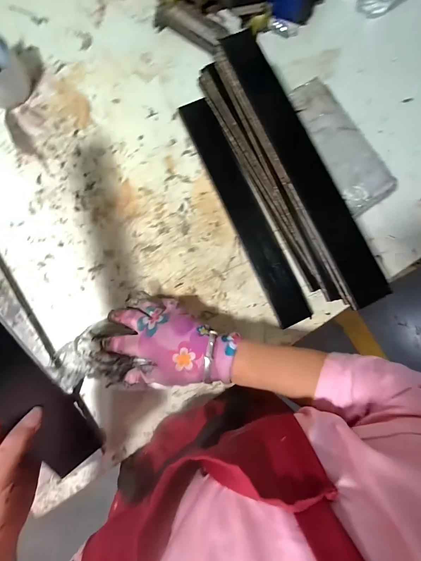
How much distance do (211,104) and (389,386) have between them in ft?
1.528

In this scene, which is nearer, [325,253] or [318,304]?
[325,253]

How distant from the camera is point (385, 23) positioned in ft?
1.698

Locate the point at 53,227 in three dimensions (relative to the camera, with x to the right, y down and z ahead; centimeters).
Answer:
(-24.9, -8.4, 43.9)

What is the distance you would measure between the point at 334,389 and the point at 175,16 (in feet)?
2.019

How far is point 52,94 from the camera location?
1.529 ft

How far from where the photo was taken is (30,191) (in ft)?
1.451

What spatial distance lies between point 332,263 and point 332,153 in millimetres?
176

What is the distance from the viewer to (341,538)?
15.7cm

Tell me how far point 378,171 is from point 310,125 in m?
0.121

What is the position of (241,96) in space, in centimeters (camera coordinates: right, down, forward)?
(4.3, -25.6, 38.5)

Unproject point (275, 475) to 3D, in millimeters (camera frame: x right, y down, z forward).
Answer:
(47, 141, 201)

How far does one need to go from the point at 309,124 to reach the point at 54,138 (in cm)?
40.8

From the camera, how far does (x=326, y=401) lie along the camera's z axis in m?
0.294

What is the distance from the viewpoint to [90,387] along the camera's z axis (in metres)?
0.419

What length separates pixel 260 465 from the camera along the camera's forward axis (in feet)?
0.697

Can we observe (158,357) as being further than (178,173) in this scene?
No

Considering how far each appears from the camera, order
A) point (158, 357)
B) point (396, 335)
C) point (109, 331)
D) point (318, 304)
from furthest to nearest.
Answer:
point (396, 335) > point (318, 304) > point (109, 331) > point (158, 357)

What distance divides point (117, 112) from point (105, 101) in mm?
27

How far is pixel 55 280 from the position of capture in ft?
1.427

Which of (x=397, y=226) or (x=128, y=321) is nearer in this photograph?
(x=128, y=321)

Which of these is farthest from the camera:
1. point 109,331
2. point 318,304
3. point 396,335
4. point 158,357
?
point 396,335

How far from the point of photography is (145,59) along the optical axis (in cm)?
47.6
